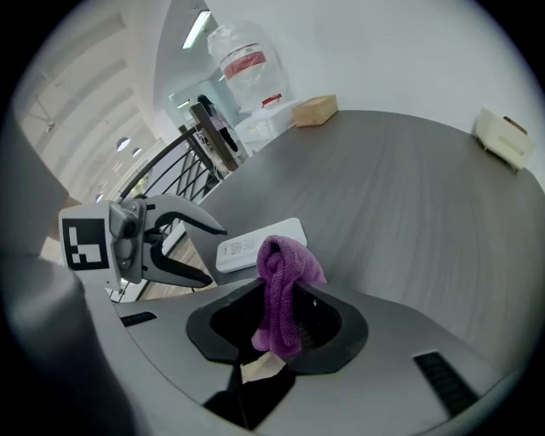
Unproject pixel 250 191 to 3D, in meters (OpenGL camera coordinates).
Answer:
(-0.063, 0.057, -0.287)

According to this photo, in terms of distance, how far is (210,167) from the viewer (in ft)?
6.11

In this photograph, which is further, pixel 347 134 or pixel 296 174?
pixel 347 134

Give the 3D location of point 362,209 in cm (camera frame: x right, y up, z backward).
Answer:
(12.0, 1.0, -16.4)

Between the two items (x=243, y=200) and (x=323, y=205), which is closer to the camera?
(x=323, y=205)

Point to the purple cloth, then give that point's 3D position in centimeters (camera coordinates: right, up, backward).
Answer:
(281, 281), at (0.3, -5.3, -9.8)

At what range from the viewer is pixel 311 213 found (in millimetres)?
191

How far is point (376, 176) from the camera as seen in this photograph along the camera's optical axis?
0.19m

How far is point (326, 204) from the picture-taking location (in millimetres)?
190

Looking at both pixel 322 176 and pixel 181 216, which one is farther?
pixel 322 176

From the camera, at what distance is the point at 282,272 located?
0.326 ft

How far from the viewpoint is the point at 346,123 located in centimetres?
36.2

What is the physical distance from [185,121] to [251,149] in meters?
3.87

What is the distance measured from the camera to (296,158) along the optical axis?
30.7cm

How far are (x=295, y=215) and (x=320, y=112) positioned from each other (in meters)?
0.44

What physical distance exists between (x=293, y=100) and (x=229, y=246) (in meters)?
0.76

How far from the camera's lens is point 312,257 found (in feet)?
0.37

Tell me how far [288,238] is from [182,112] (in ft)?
15.11
